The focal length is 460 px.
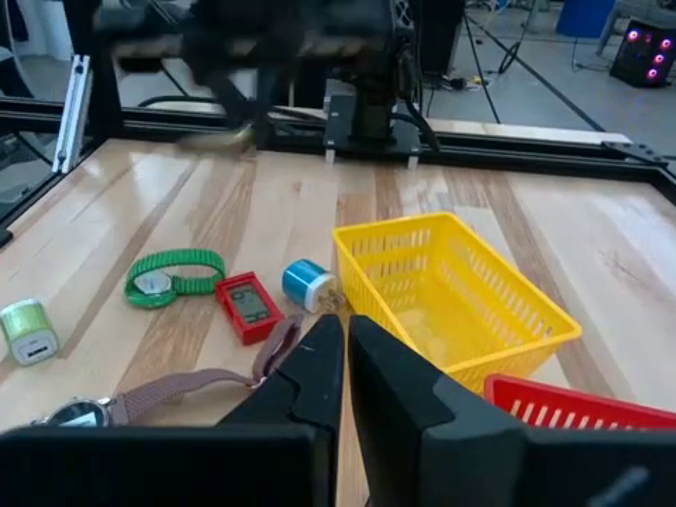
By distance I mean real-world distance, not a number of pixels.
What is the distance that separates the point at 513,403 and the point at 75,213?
1.418ft

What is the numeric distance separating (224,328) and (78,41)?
43.0 centimetres

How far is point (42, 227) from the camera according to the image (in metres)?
0.427

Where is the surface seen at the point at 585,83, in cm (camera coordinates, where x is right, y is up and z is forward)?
(219.9, 151.8, 425.0)

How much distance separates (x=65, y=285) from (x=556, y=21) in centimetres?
604.9

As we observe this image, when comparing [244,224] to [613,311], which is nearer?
[613,311]

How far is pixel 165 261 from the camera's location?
34.3 cm

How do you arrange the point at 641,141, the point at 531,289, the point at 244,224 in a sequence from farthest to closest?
the point at 641,141 → the point at 244,224 → the point at 531,289

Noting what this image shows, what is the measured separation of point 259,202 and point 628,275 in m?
0.371

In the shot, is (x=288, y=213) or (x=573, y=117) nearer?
(x=288, y=213)

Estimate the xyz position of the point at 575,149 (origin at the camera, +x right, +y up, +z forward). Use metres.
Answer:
(0.325, 0.143, 0.654)

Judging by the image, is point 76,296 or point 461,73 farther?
point 461,73

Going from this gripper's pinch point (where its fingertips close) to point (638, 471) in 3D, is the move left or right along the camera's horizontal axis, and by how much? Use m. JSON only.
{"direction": "right", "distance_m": 0.022}

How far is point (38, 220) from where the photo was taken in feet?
1.427

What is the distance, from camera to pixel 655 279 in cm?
44.7

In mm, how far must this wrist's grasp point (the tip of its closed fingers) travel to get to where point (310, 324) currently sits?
249

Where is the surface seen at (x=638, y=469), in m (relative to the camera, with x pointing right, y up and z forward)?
(0.024, -0.017, 0.038)

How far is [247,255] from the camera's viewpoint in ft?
1.378

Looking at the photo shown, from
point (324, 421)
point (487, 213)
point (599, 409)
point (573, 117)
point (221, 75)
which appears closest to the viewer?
point (324, 421)

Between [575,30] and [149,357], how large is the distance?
5841 millimetres

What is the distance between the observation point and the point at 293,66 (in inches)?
11.88

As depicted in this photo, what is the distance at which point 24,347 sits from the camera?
28.8 centimetres

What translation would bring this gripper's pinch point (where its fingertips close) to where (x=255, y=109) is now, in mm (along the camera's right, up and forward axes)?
(-55, 111, 180)

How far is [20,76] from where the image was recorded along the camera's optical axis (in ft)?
2.087

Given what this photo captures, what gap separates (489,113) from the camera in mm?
3380

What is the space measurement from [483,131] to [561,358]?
457 mm

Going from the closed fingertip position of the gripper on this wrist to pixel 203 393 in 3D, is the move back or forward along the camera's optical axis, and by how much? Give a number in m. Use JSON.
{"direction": "forward", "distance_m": 0.185}
